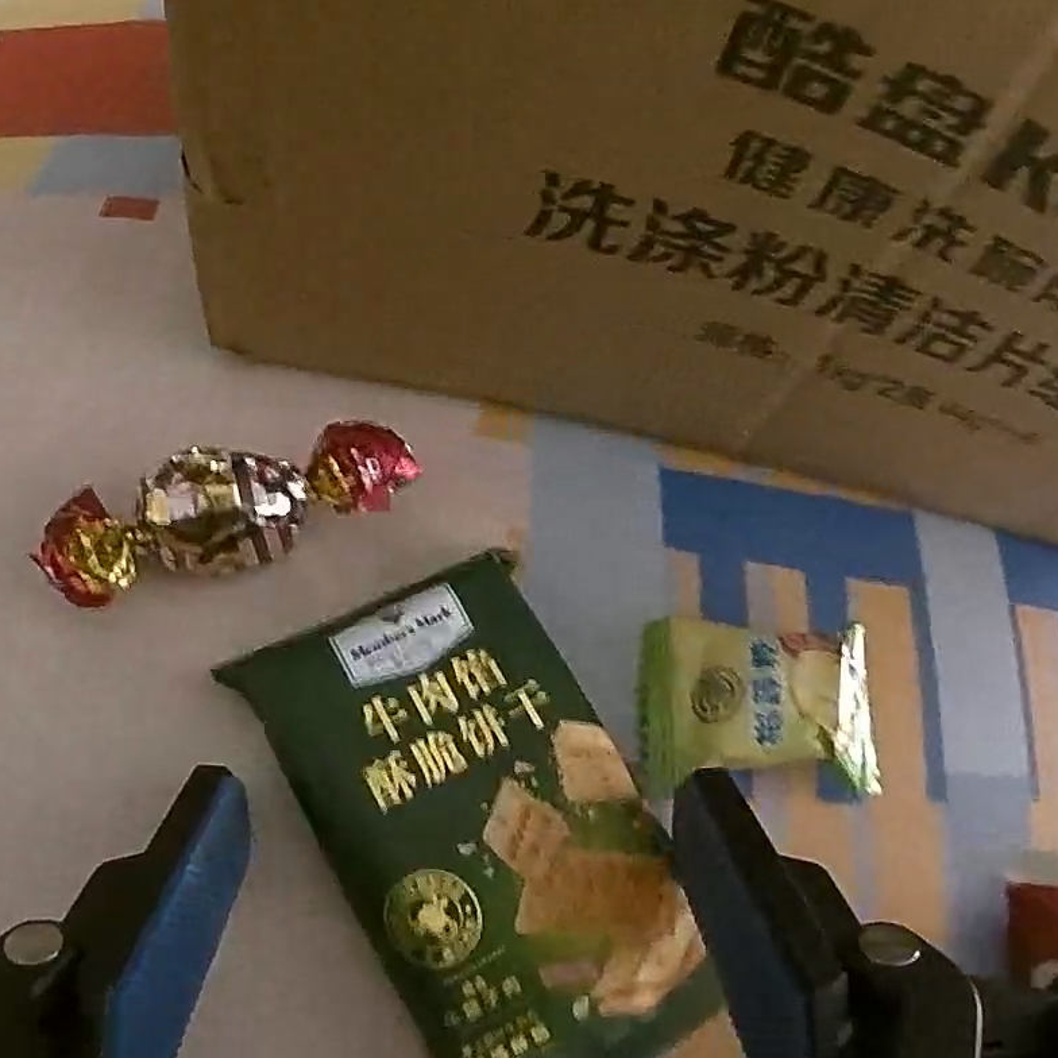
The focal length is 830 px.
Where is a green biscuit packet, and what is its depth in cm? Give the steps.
Position in the image: (495, 850)
Endpoints: (356, 916), (626, 768)
Span in the image = sqrt((626 - 356)**2 + (916 - 768)**2) = 308 px
Physical span ~ 4.5 cm
Depth = focal length * physical span / span in the image = 830 * 4.5 / 308 = 12.1 cm
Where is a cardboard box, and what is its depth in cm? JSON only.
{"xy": [862, 72], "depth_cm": 7.4}
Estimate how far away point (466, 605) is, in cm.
12.6
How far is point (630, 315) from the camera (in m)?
0.12
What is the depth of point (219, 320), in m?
0.14
